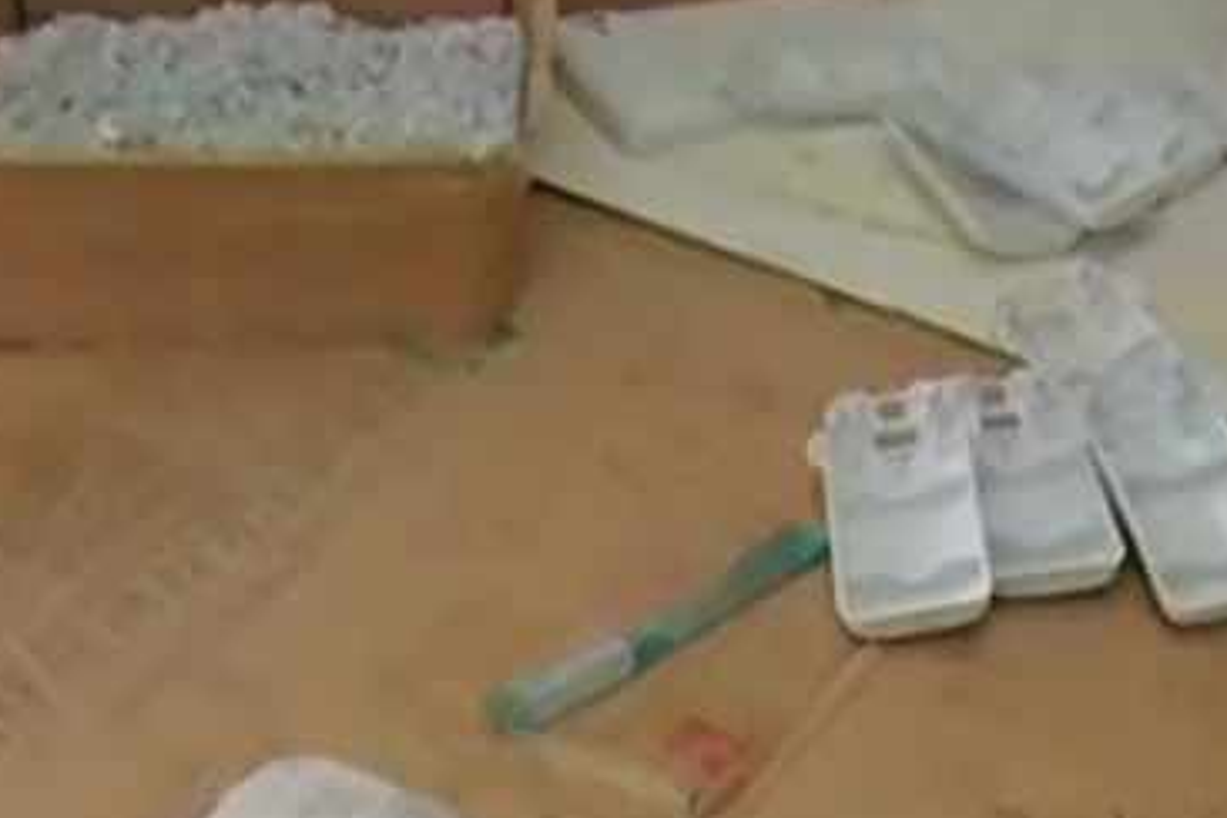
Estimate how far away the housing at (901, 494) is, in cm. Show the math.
Edge pixels: (881, 392), (921, 636)
Real span across the view ≈ 7.5 cm
Span in pixels = √((921 − 881)² + (636 − 392)²) = 247 px
Focal length ≈ 2250 px
Distance = focal length × real span / span in pixels = 2250 × 7.5 / 247 = 68.3 cm
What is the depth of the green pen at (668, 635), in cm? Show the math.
Edge pixels: (490, 724), (826, 537)
Real span across the view ≈ 11.1 cm
Span in pixels = √((826 − 490)² + (724 − 537)²) = 385 px
Distance = focal length × real span / span in pixels = 2250 × 11.1 / 385 = 64.9 cm
